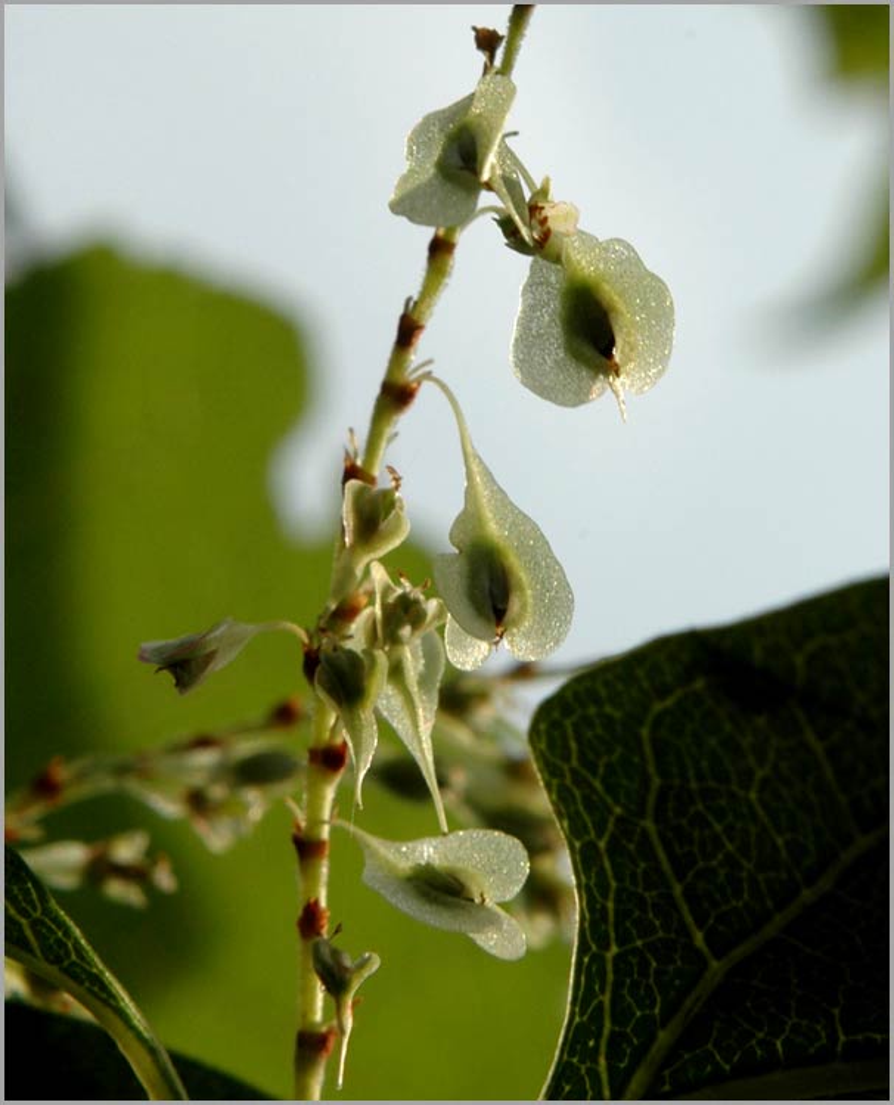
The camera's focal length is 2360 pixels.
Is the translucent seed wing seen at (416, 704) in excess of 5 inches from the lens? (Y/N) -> N
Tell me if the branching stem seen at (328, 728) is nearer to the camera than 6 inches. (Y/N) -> Y
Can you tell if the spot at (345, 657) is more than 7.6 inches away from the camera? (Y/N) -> N
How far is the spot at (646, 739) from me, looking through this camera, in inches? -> 3.7 inches
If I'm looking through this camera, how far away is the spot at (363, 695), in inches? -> 3.1 inches
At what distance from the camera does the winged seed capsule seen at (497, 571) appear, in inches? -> 3.3 inches
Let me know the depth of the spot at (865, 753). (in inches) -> 3.6 inches
